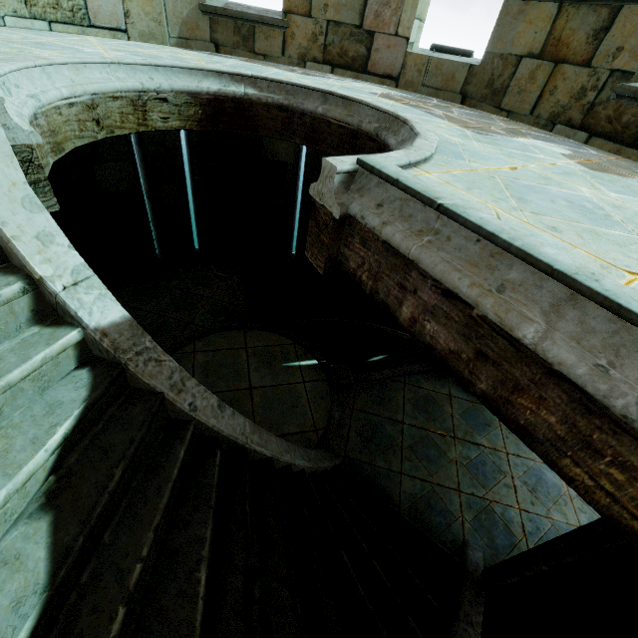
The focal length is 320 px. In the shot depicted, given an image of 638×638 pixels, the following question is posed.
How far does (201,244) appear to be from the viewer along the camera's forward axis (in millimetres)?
8258

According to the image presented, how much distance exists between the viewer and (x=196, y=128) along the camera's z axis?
13.7 ft

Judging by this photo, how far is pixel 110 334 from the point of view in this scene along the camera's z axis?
6.93 feet

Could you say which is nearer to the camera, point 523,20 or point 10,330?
point 10,330

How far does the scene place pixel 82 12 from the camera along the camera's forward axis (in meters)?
4.82

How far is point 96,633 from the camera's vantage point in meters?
1.62

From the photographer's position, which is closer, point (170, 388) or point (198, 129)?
point (170, 388)

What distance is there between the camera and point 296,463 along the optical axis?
11.7ft

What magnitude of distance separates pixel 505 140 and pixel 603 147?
1.54m

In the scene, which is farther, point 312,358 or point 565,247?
point 312,358

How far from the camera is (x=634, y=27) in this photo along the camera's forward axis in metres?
3.52

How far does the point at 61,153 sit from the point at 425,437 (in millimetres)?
6223

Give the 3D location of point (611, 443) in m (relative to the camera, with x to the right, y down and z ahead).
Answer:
(0.98, 0.42, 1.07)

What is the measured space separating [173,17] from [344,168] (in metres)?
6.18

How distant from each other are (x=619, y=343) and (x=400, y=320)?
0.91 m

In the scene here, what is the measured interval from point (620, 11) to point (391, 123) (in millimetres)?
2971

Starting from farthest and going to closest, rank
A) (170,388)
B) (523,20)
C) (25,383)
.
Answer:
(523,20), (170,388), (25,383)

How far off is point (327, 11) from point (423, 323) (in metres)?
6.71

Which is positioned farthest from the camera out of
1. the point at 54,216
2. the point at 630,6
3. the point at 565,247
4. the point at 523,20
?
the point at 54,216

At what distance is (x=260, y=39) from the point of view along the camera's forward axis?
231 inches

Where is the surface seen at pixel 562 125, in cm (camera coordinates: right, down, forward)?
(328, -261, 429)

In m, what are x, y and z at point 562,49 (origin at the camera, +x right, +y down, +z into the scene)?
(3.18, -3.52, 4.17)

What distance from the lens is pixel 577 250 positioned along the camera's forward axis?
149 centimetres
